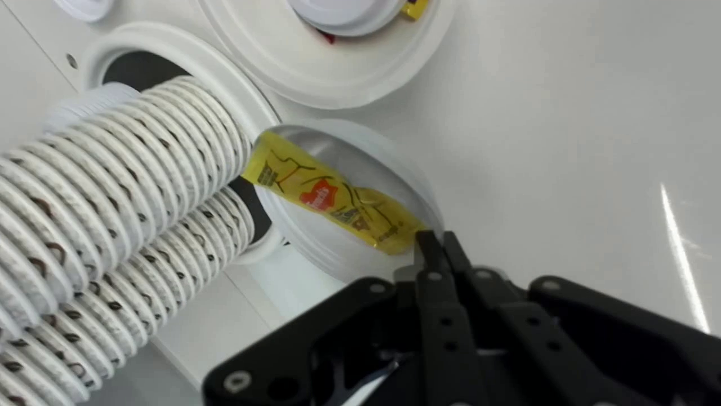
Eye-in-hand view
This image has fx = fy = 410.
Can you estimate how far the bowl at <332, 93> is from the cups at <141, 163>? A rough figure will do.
roughly 12 centimeters
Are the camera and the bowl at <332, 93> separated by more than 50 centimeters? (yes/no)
no
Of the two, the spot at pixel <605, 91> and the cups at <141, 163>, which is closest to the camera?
the spot at pixel <605, 91>
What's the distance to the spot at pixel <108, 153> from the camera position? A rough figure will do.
roughly 24 centimeters
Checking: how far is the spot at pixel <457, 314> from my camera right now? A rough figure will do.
roughly 10 centimeters
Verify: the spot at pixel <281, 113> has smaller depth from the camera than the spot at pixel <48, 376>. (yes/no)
no
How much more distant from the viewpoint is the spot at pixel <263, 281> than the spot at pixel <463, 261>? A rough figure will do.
roughly 33 centimeters
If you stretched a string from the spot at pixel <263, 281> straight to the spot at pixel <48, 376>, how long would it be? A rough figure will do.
roughly 24 centimeters
